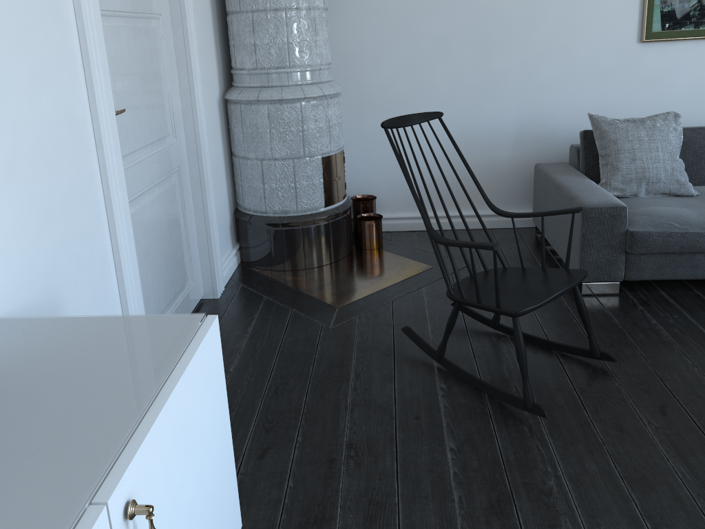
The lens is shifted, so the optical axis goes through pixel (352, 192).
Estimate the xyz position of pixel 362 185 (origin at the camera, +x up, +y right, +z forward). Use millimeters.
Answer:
(46, 69, 4210)

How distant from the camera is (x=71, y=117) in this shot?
189cm

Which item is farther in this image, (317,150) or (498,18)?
(498,18)

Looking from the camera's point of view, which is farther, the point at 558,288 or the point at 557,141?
the point at 557,141

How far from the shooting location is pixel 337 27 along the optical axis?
3.95 metres

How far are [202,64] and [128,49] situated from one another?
81cm

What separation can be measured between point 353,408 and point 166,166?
1.38m

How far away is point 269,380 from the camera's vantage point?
8.19ft

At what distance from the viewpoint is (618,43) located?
388 centimetres

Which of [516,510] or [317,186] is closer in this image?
[516,510]

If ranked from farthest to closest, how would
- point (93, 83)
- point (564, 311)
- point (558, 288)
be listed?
point (564, 311), point (558, 288), point (93, 83)

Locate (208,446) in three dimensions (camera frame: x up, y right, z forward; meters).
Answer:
(-0.57, -0.32, 1.35)

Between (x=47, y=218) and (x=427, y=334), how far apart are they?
1.73 metres

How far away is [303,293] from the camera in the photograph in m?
3.32

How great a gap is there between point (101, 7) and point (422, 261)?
89.4 inches

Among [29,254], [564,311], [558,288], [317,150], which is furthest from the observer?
[317,150]

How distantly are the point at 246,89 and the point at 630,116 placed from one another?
2496mm

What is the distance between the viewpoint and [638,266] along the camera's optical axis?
3.05 meters

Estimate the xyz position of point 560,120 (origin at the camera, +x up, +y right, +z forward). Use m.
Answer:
(0.47, 1.38, 4.03)

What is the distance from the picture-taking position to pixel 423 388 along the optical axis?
7.83ft

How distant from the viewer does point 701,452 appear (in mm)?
1962

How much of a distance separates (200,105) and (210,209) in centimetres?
54

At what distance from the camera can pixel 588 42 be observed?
3887 millimetres
